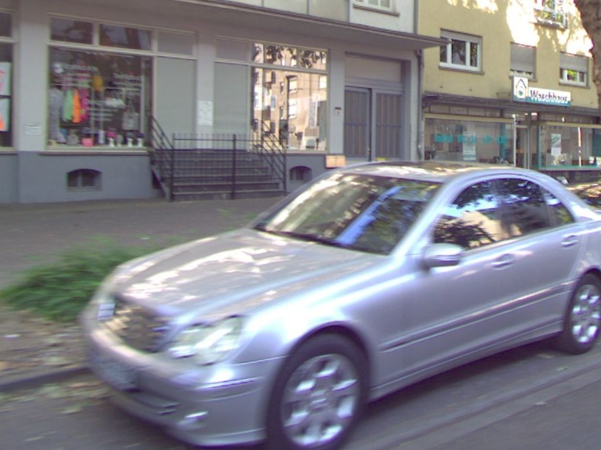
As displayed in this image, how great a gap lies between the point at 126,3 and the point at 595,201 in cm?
1292

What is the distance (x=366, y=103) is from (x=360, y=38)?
6.84 ft

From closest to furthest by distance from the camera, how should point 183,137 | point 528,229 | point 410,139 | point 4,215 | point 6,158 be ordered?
point 528,229
point 4,215
point 6,158
point 183,137
point 410,139

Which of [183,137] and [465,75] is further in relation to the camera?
[465,75]

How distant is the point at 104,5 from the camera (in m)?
15.6

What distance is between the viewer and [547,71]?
26.4 metres

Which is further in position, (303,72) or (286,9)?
(303,72)

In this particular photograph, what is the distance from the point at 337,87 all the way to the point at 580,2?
31.4 feet

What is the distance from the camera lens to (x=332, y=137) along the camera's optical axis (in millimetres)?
19872

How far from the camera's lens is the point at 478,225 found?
15.8ft

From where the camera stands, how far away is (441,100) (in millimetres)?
23144

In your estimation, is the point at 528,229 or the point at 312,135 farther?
the point at 312,135

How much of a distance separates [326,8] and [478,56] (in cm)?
778

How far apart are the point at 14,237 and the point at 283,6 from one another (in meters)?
10.3

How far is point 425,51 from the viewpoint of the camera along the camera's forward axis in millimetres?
22134

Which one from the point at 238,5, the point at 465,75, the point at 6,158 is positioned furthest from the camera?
the point at 465,75

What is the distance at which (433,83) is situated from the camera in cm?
2246

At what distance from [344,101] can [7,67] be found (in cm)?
927

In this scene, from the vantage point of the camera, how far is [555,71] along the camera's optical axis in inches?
1055

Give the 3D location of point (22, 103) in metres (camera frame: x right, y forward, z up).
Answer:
(-6.01, 14.89, 2.56)

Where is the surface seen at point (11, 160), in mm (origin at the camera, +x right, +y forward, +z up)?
(-6217, 14974, 1377)

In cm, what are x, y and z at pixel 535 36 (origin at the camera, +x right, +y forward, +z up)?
(942, 2575, 722)

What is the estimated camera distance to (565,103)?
84.8 feet
